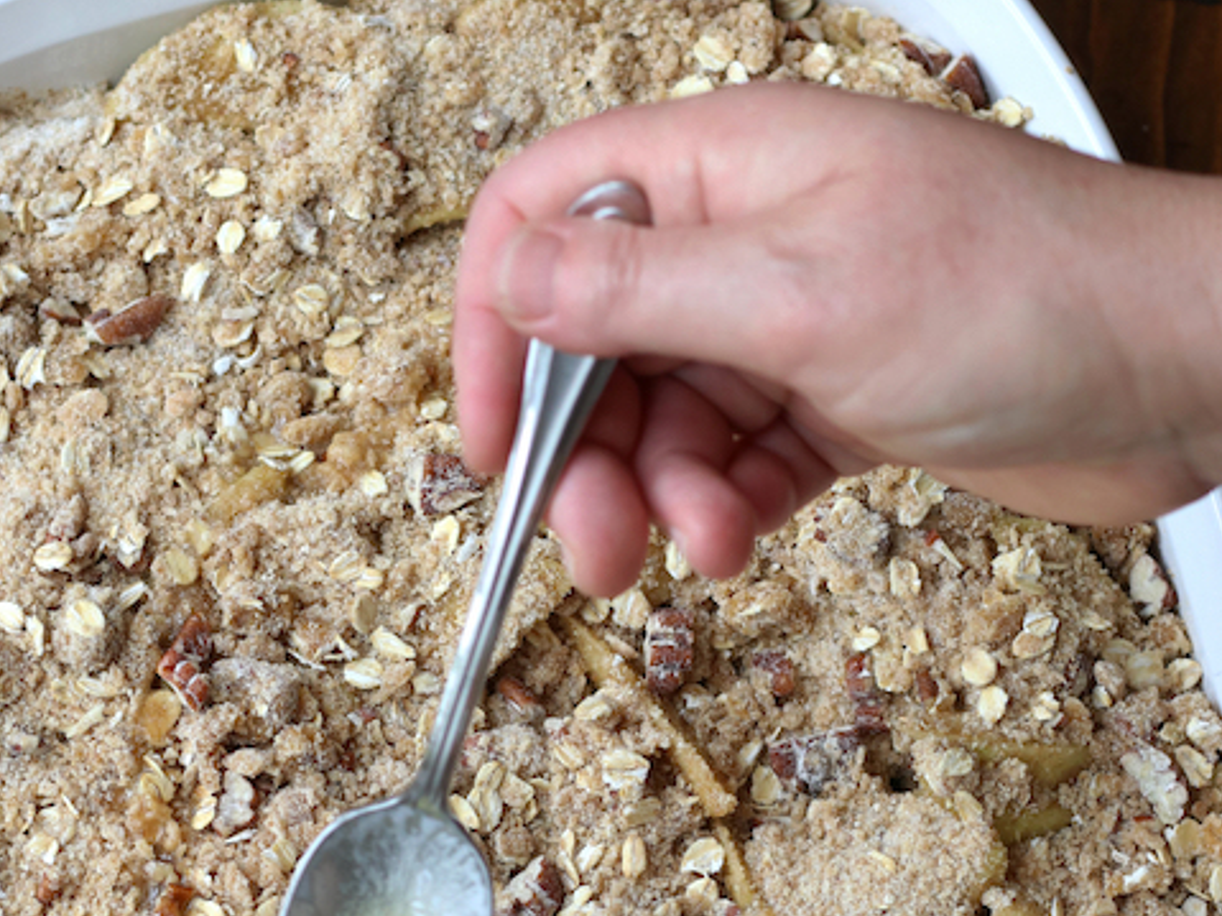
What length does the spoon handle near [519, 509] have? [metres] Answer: Best guess, 0.095m.
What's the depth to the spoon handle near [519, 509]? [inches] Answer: 14.7in, roughly.
